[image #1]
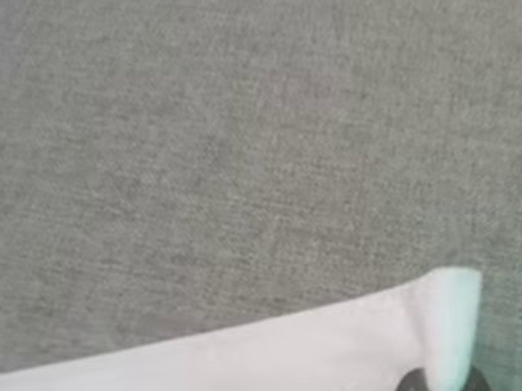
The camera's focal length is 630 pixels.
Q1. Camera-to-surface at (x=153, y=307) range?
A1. 11.3 cm

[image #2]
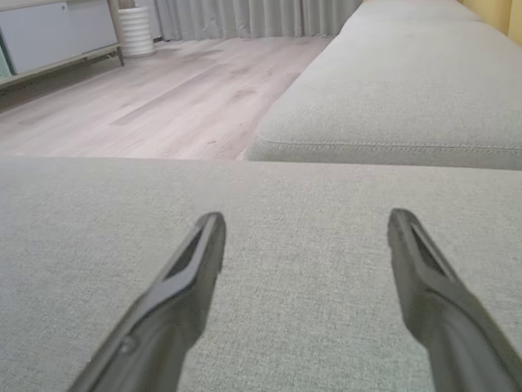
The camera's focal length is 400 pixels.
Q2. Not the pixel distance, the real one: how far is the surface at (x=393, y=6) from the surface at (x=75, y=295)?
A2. 197.9 cm

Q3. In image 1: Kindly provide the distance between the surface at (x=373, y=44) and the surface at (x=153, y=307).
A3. 6.8 cm

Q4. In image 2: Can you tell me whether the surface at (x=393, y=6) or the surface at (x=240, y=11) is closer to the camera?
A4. the surface at (x=393, y=6)

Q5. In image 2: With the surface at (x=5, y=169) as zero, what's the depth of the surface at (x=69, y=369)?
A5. -27.4 cm

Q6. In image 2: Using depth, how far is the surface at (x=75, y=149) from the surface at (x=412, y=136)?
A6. 142.4 cm

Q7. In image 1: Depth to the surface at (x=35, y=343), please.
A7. 11.4 cm

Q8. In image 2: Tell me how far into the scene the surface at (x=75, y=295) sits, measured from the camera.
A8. 26.2 cm

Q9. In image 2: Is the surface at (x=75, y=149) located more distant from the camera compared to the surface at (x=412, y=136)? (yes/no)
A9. yes

